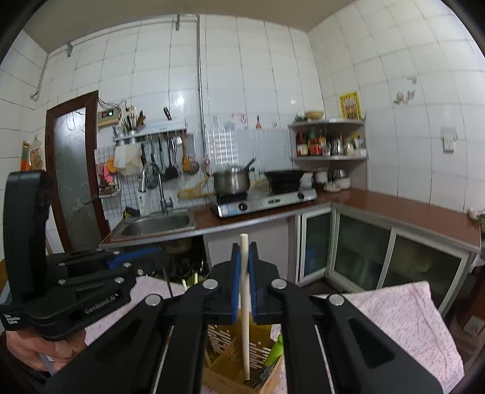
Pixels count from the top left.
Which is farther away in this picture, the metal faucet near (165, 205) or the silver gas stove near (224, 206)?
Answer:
metal faucet
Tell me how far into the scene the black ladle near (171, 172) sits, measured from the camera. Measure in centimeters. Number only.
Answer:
126.3
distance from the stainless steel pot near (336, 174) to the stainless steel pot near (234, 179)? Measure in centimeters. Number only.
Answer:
108.8
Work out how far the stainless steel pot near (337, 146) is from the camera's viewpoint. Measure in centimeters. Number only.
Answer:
144.6
